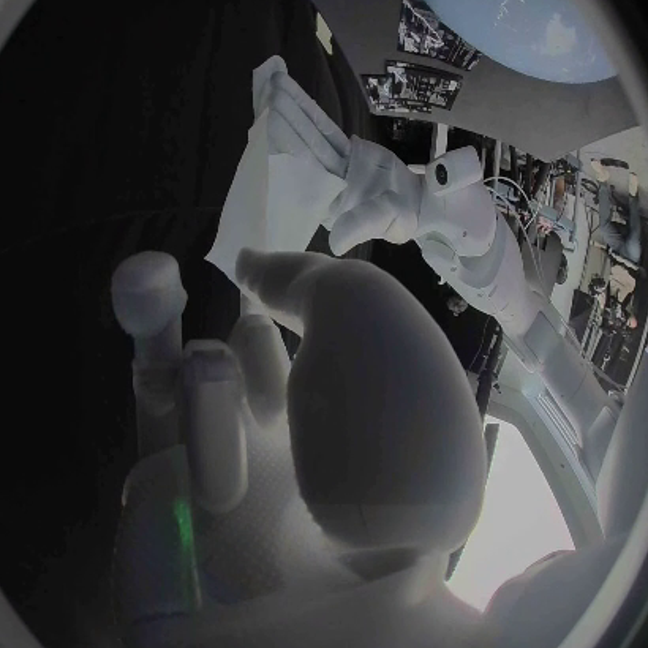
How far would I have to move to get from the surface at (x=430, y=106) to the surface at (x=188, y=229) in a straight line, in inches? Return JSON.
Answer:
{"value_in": 27.3}
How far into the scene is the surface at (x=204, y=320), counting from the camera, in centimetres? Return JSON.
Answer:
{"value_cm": 56.2}
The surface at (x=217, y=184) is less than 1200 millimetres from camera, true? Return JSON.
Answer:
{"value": true}
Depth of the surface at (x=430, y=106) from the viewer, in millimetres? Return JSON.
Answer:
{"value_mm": 420}
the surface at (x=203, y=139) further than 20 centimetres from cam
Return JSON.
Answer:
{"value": true}
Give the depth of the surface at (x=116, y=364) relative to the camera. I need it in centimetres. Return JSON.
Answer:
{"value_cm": 32.0}
